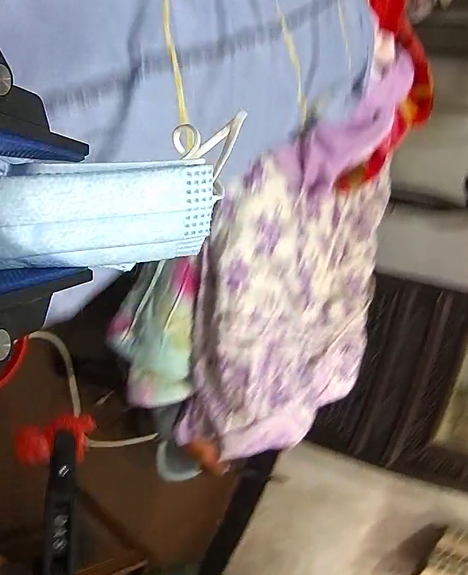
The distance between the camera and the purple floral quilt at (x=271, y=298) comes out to 593 mm.
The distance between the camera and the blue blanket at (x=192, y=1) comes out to 210 mm.
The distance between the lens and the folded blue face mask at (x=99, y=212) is 111 mm.
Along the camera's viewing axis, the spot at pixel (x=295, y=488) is 1528 mm out.
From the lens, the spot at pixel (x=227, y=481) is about 1570 mm away.
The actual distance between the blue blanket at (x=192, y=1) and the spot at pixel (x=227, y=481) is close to 1687 mm.
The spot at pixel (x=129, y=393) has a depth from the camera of 602 mm.
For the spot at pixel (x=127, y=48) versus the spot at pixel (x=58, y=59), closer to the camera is the spot at pixel (x=58, y=59).
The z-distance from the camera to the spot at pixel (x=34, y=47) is 148 mm.
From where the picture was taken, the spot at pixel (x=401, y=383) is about 1145 mm away.
